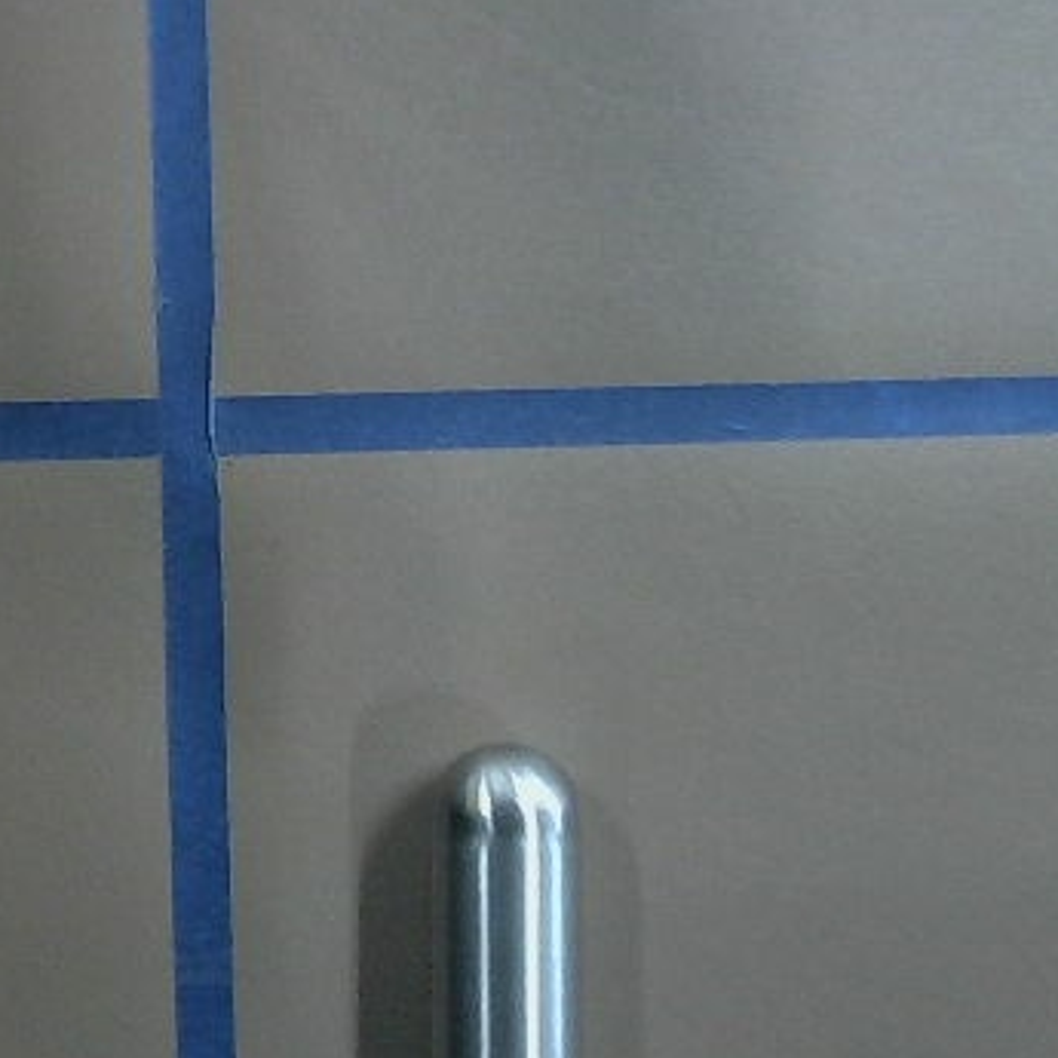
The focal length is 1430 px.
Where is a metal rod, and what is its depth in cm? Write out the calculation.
Position in the image: (507, 820)
Opposite edges: (443, 969), (574, 969)
Apparent span = 574 - 443 = 131 px
True span: about 2.2 cm
Distance from the camera = focal length * true span / apparent span = 1430 * 2.2 / 131 = 24.0 cm
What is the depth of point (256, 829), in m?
0.240
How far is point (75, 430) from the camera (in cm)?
23.9
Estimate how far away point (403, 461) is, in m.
0.240
